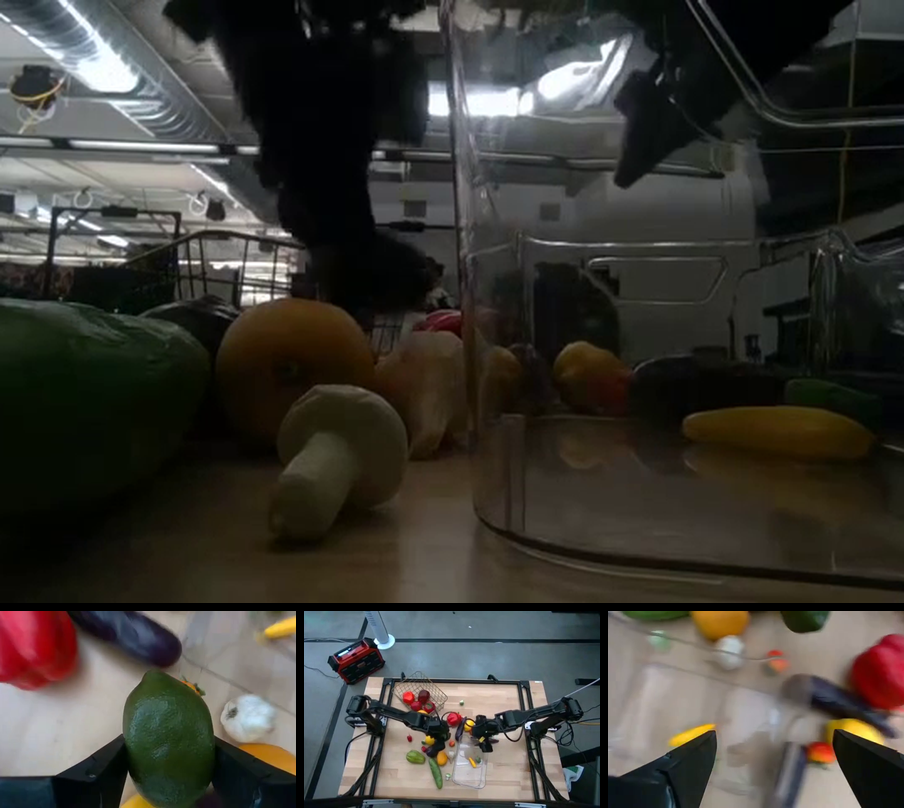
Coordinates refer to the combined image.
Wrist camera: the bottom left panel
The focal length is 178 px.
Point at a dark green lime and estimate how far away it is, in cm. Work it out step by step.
Pixel: (167, 740)
Endpoints: (125, 738), (214, 738)
Apparent span = 214 - 125 = 89 px
Actual span ≈ 4.3 cm
Depth = focal length × actual span / apparent span = 178 × 4.3 / 89 = 8.6 cm
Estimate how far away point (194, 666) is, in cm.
19.6
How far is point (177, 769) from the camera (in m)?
0.079
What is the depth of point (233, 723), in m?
0.165
